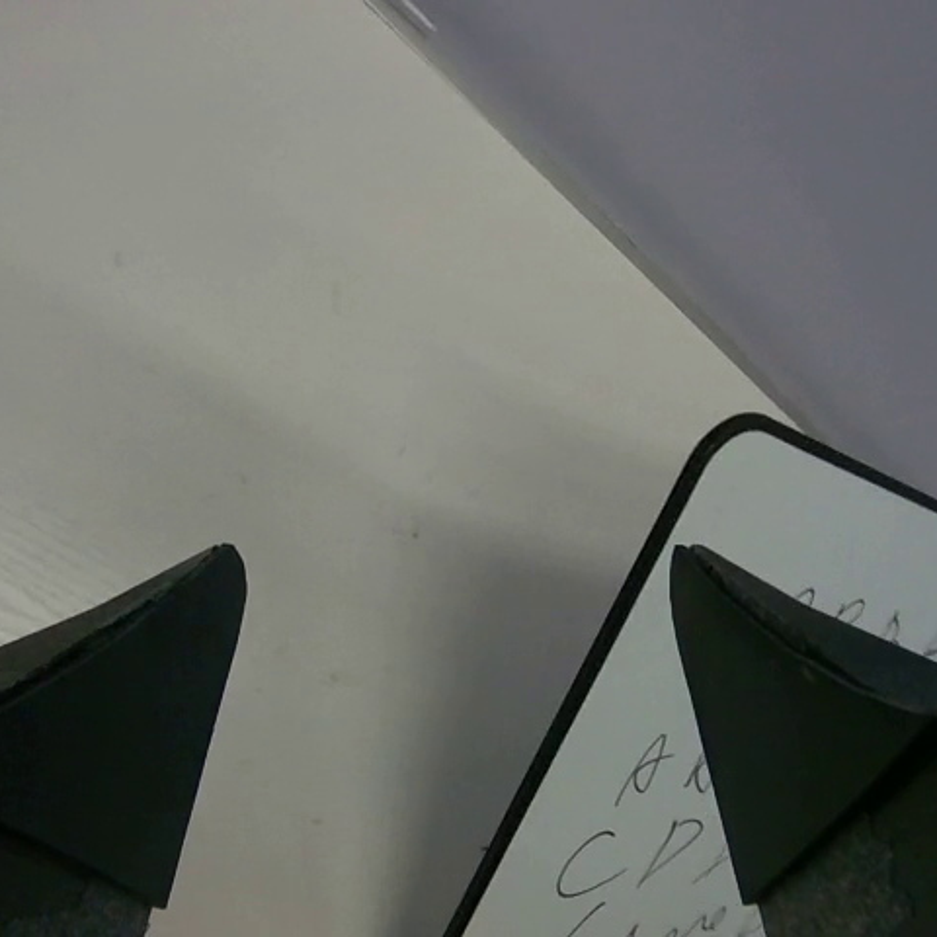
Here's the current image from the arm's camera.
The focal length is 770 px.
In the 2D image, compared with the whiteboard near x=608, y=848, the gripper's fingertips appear higher.
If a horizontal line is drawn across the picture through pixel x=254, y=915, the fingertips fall above it.
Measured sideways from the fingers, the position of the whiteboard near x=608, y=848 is 0.057 m to the right.
